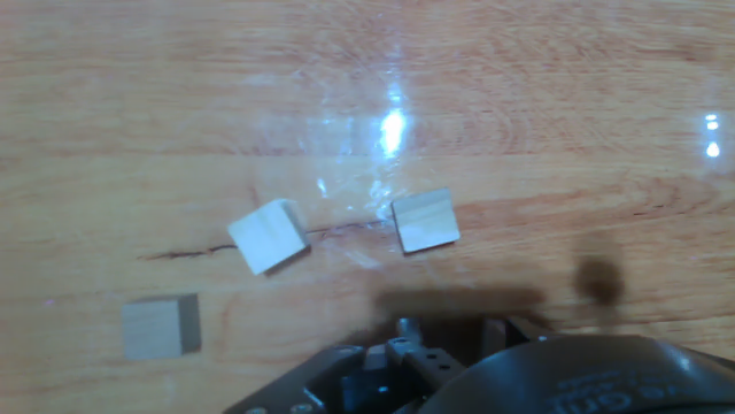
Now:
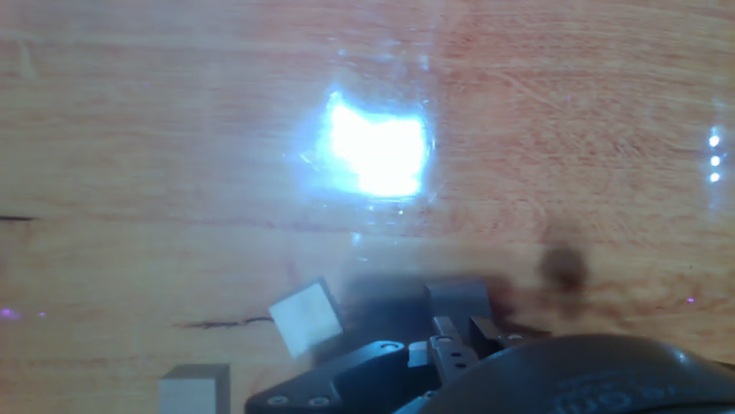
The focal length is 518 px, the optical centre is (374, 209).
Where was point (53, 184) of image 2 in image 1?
[11, 122]
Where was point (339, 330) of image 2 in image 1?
[303, 246]
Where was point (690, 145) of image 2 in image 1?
[658, 45]
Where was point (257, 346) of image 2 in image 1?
[223, 275]
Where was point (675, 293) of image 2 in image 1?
[653, 198]
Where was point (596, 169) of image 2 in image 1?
[561, 75]
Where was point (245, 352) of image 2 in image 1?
[211, 281]
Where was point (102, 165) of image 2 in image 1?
[58, 100]
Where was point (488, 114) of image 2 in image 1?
[446, 24]
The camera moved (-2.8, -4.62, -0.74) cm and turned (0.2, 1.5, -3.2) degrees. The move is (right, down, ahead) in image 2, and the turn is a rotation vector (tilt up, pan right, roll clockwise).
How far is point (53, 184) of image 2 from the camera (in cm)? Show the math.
Same point in image 1: (11, 122)
Lens distortion: small
Without the rotation = (11, 122) rotated by (-0.2, -1.5, 3.2) degrees = (-4, 101)
Disparity in y = 101 - 184 = -83 px
Pixels from centre = 101 - 209 = -108 px
Depth = (focal length * move down - pixels from centre * move ahead) / disparity = (518 * (-4.62) - (-108) * (-0.74)) / (-83) = (-2393.16 - 79.92) / (-83) = -2473.08 / (-83) = 29.8 cm
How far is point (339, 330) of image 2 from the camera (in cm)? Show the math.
Same point in image 1: (303, 246)
Lens distortion: small
Without the rotation = (303, 246) rotated by (-0.2, -1.5, 3.2) degrees = (287, 244)
Disparity in y = 244 - 330 = -86 px
Pixels from centre = 244 - 209 = 35 px
Depth = (focal length * move down - pixels from centre * move ahead) / disparity = (518 * (-4.62) - 35 * (-0.74)) / (-86) = (-2393.16 - (-25.9)) / (-86) = -2367.26 / (-86) = 27.5 cm
